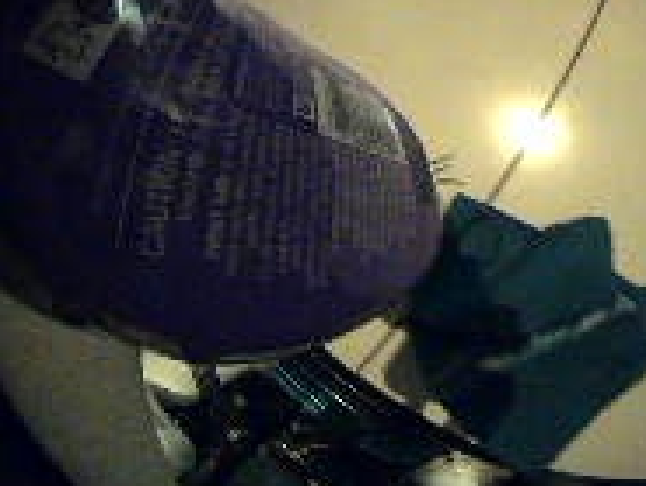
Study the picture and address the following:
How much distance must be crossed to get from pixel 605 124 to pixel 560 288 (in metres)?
0.204

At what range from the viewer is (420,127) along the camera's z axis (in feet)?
0.882

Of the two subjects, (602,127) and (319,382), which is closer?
(602,127)

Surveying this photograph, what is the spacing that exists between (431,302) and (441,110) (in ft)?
0.710

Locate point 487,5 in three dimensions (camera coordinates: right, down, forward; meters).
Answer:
(0.190, -0.296, 0.190)

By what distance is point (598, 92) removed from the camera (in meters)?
0.146

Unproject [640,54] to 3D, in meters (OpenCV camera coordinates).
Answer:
(0.378, -0.203, 0.093)

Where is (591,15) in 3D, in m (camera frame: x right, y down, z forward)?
(0.317, -0.263, 0.114)

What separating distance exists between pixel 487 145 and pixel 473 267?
13.7 cm

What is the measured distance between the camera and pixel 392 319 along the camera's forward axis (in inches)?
12.92

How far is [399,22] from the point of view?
0.848 feet

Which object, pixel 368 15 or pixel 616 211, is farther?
pixel 368 15

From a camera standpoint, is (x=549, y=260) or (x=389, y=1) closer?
(x=549, y=260)

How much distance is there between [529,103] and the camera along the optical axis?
0.195 m

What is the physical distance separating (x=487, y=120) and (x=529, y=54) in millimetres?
105

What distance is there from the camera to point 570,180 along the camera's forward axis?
0.191m

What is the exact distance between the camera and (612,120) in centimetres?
14.6

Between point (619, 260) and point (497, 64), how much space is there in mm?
284

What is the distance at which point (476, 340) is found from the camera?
9.07 inches

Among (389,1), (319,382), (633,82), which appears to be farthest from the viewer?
(319,382)

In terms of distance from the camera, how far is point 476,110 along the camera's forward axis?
229 mm

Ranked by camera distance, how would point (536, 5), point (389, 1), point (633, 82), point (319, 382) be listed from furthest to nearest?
point (319, 382) > point (389, 1) > point (536, 5) > point (633, 82)

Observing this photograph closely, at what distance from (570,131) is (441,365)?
1.014 ft
